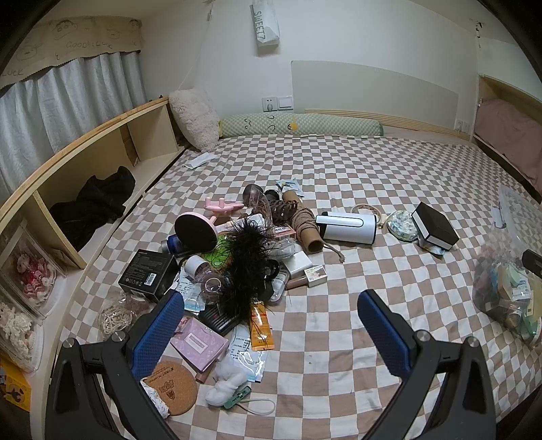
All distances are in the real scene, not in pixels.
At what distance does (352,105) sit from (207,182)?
3.007 feet

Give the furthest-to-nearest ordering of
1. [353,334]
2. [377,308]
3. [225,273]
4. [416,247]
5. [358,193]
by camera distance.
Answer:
[358,193] > [416,247] > [225,273] > [353,334] > [377,308]

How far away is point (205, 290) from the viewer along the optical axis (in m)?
0.342

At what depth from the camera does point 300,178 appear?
674 mm

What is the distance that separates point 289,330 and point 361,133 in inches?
40.38

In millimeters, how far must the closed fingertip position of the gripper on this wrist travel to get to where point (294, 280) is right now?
275

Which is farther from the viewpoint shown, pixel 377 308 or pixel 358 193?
pixel 358 193

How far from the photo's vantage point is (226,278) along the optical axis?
33.1 centimetres

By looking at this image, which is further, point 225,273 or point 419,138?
point 419,138

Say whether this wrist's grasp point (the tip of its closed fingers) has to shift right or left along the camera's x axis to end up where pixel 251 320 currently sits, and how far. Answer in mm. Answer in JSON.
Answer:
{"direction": "left", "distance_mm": 30}

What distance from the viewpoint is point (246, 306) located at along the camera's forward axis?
13.20 inches

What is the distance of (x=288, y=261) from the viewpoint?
0.414 metres

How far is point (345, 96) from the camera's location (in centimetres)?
92.4

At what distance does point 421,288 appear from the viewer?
1.086 ft

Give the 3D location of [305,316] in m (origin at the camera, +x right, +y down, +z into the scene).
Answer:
(0.064, 0.147, 0.341)

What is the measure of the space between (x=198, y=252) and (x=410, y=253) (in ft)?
1.572

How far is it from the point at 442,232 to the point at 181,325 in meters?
0.585

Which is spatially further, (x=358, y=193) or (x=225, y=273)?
(x=358, y=193)

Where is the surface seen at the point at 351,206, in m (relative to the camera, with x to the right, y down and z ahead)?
(0.227, -0.072, 0.541)

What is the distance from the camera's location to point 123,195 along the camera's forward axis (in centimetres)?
57.6

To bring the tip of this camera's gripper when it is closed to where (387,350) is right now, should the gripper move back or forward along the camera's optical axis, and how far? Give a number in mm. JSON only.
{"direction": "back", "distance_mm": 58}

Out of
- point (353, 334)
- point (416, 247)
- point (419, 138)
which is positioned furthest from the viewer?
point (419, 138)

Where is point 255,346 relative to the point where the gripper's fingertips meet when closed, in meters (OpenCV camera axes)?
(-0.022, 0.147, 0.169)

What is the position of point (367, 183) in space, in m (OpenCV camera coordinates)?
(0.323, -0.162, 0.618)

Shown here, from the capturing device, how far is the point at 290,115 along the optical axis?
3.184 feet

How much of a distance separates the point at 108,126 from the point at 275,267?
0.627 meters

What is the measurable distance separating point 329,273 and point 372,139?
85.1 cm
